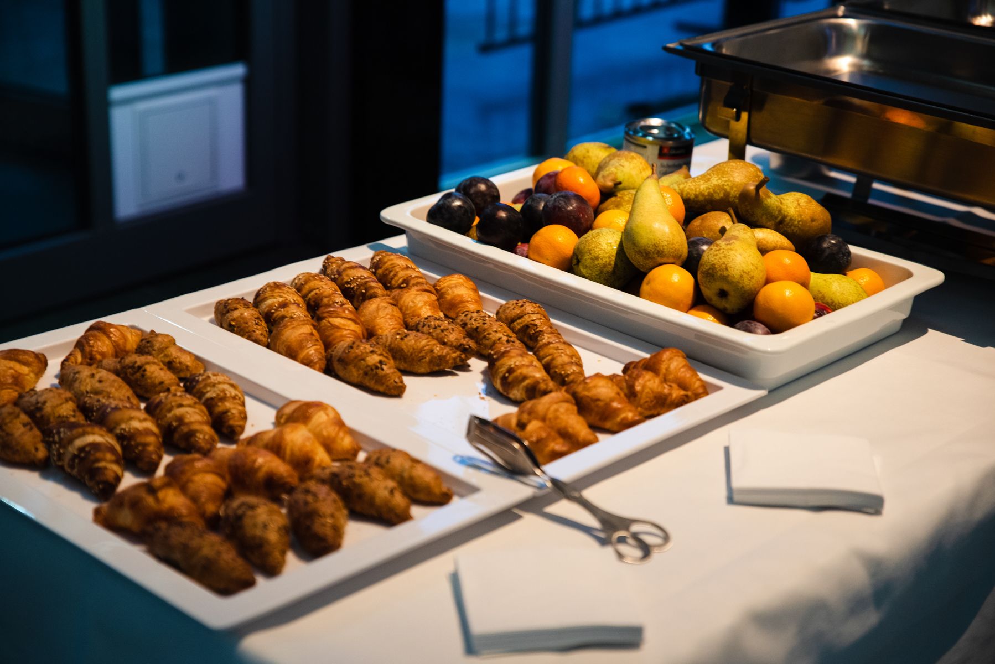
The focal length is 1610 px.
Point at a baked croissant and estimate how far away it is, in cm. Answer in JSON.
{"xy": [201, 555], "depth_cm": 127.8}
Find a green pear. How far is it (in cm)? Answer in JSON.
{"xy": [653, 230], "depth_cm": 171.3}
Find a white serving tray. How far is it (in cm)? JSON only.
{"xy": [466, 385], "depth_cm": 162.4}
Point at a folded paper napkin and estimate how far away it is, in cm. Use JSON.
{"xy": [545, 599], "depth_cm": 126.5}
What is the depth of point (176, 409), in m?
1.456
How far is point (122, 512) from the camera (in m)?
1.337
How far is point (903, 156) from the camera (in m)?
1.895
